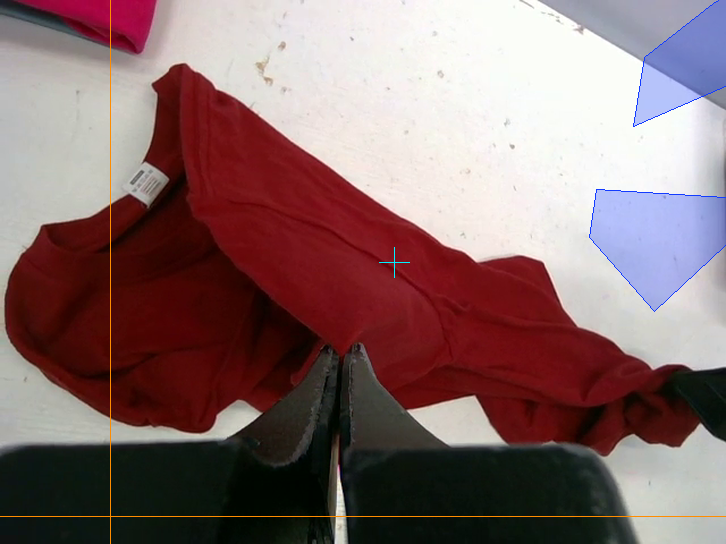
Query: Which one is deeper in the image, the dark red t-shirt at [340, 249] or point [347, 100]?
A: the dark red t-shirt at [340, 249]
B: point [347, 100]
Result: B
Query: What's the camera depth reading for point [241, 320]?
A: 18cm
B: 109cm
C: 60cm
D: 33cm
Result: D
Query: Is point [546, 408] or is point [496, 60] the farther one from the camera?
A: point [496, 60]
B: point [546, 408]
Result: A
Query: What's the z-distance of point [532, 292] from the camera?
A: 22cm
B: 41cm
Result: B
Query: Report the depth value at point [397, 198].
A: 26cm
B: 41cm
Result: B
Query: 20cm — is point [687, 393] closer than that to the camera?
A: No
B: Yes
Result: A
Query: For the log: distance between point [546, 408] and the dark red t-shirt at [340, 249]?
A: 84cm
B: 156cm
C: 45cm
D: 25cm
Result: D
